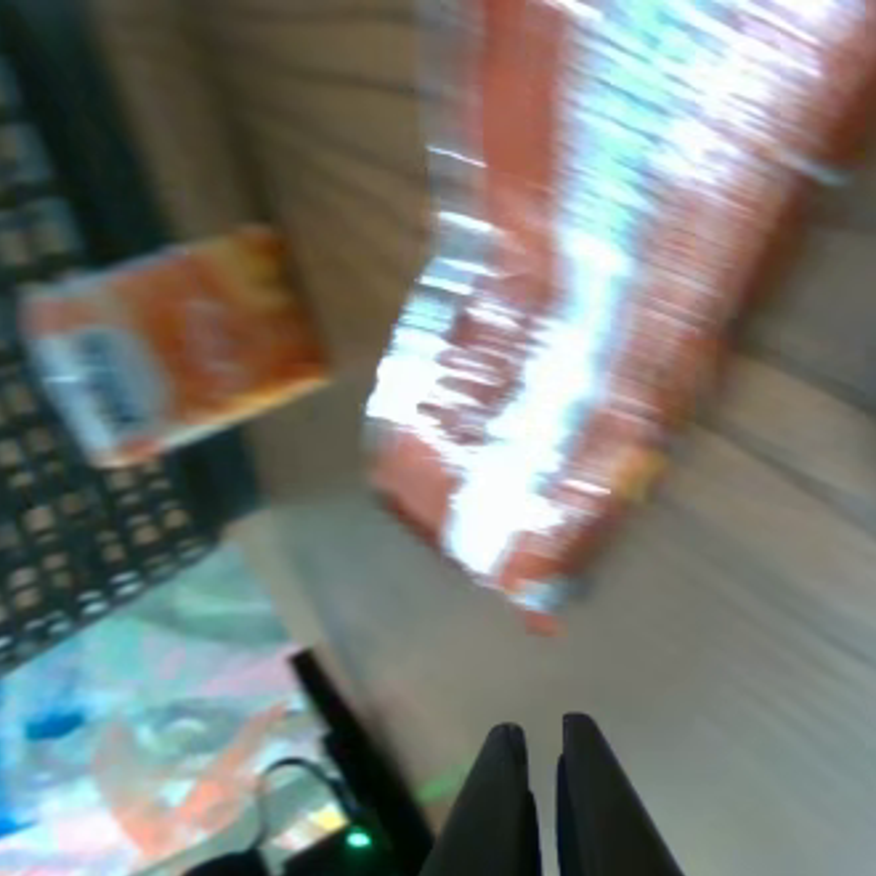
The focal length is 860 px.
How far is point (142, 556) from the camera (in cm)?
51.6
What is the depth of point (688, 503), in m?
0.12
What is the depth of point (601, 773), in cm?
7.7
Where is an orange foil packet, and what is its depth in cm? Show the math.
Pixel: (168, 341)
Edges: (49, 390), (292, 299)
Apparent size = sqrt((292 - 49)**2 + (390 - 299)**2) = 259 px
True size ~ 7.5 cm
Depth = focal length * true size / apparent size = 860 * 7.5 / 259 = 24.9 cm
